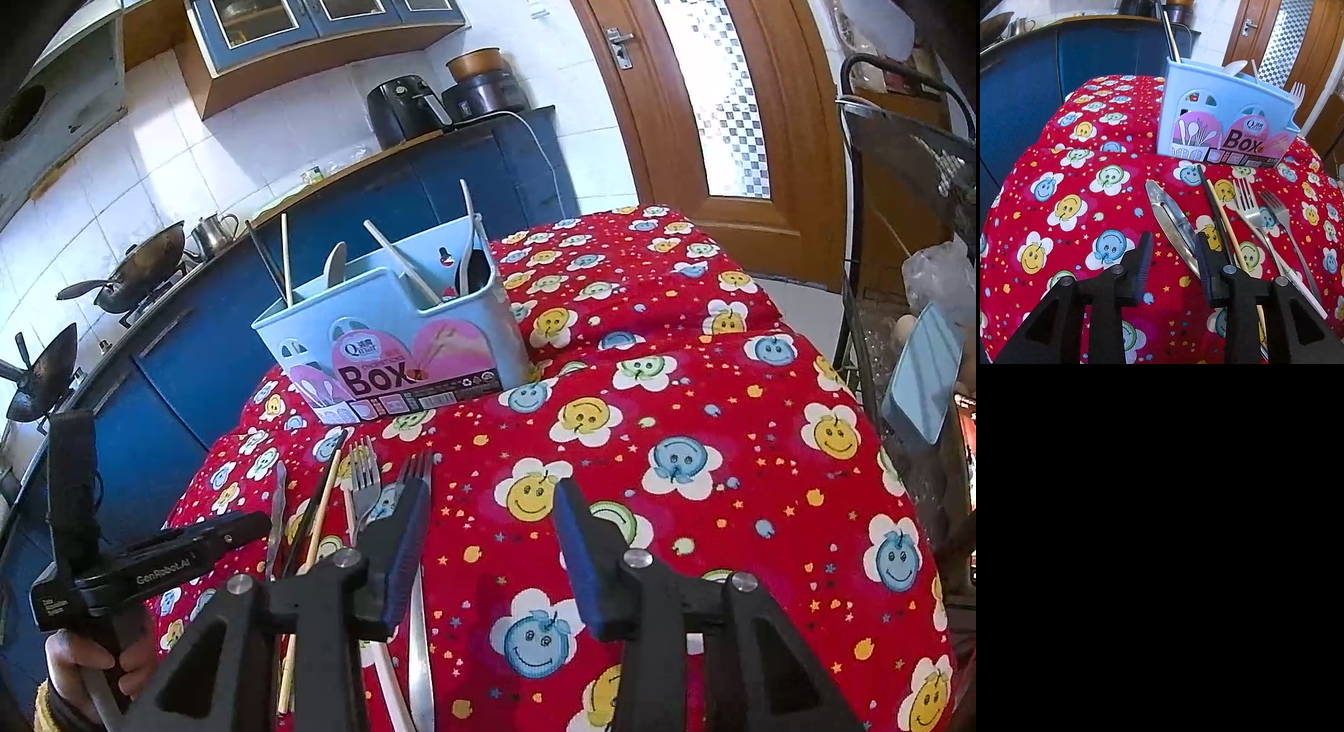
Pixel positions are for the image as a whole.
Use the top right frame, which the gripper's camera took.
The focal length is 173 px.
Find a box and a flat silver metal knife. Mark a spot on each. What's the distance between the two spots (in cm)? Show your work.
Box: pixel (1227, 123), depth ~ 16.5 cm
Flat silver metal knife: pixel (1172, 221), depth ~ 14.8 cm
Gap in the image plane ~ 11.2 cm
Depth gap = 16.5 - 14.8 = 1.7 cm
Total distance = sqrt(gap in the image plane**2 + depth gap**2) = sqrt(11.2**2 + 1.7**2) = 11.3 cm
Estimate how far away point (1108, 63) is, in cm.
56.9
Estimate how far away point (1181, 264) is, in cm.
12.8
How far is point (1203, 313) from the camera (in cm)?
10.6
